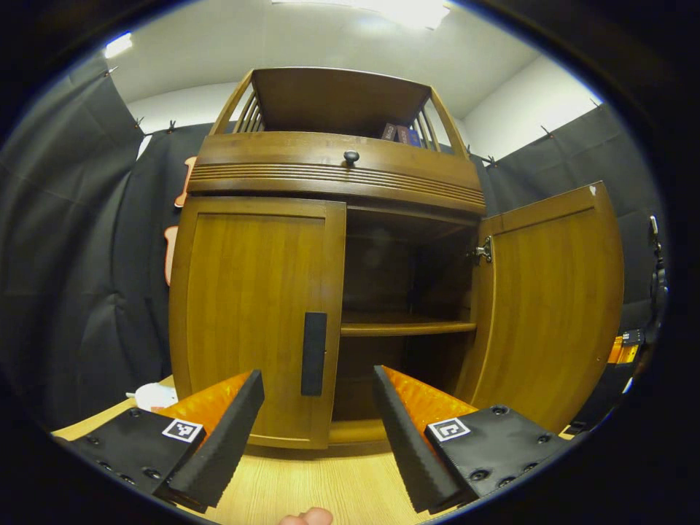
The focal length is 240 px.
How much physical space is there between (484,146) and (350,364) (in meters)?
1.74

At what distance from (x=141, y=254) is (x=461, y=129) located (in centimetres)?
228.6

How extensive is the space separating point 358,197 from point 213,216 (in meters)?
0.24

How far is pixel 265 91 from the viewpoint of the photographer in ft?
1.81

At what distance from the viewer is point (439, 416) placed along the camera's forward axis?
7.9 cm

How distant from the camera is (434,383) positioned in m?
0.50

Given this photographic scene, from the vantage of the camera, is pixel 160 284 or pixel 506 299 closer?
pixel 506 299

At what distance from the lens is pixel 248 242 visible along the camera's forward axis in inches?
13.06

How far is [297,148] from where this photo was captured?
0.36 meters

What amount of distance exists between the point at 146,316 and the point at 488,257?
1233 mm

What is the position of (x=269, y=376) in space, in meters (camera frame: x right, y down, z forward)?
(-0.121, 0.207, 0.313)

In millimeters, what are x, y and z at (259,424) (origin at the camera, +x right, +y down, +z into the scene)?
(-146, 329, 295)

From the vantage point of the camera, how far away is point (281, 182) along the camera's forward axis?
0.35m

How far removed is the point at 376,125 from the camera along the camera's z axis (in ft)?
2.50

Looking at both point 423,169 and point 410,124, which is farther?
point 410,124

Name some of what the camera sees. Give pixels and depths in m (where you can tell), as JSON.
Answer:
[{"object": "table", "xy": [321, 488]}, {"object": "cabinet", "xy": [336, 168], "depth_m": 0.368}]

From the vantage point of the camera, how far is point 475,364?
361mm

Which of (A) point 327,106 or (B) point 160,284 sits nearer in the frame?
(A) point 327,106
